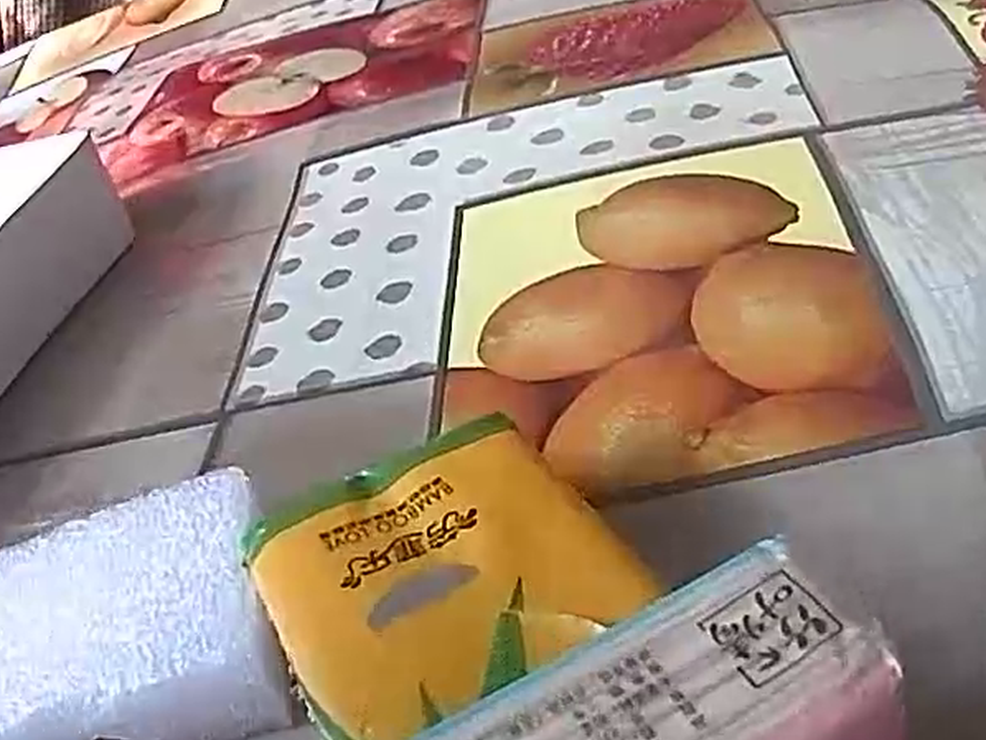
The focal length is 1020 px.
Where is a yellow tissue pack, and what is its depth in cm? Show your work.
Position in the image: (447, 567)
Edges: (287, 653), (577, 494)
Span in pixels = √((577 − 287)² + (653 − 494)²) = 331 px
True span ≈ 4.9 cm
Depth = focal length × true span ÷ span in pixels = 1020 × 4.9 ÷ 331 = 15.1 cm
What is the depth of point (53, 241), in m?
0.28
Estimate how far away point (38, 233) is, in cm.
26.9
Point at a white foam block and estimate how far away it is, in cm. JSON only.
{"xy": [127, 618], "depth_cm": 16.3}
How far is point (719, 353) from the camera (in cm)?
20.8
